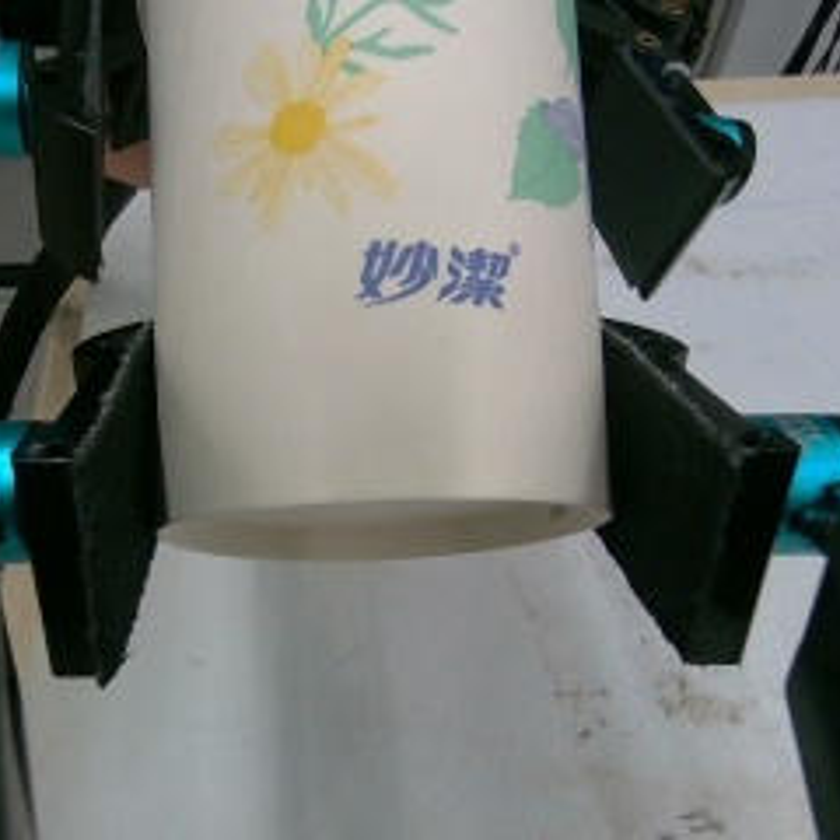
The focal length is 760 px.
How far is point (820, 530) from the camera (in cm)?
7.5
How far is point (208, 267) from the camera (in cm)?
8.4
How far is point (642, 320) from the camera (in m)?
0.323
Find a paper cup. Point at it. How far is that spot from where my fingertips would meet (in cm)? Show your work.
Where the fingertips would meet: pixel (371, 463), depth ≈ 11.2 cm
Paper cup: pixel (376, 257), depth ≈ 7.8 cm
Forward = object depth - fingertip depth = 7.8 - 11.2 = -3.4 cm
Right of the fingertips ≈ -0.2 cm
Down from the fingertips ≈ -2.3 cm
Distance = √(forward² + right² + down²) = √((-3.4)² + (-0.2)² + (-2.3)²) = 4.1 cm
